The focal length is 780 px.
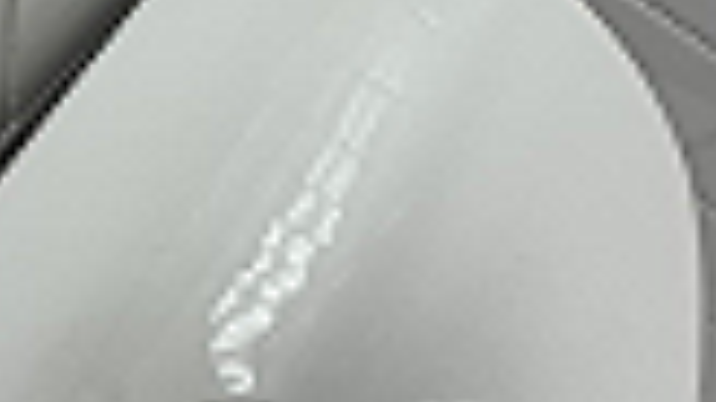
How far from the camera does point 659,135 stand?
25.9 centimetres

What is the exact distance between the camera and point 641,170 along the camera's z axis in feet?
0.82

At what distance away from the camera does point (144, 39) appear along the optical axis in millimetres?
224

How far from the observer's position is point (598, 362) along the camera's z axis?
0.743 feet

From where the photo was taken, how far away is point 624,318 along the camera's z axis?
232 mm

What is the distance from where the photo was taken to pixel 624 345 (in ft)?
0.75

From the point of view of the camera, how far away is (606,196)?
24.5 cm

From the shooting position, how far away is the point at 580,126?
257mm
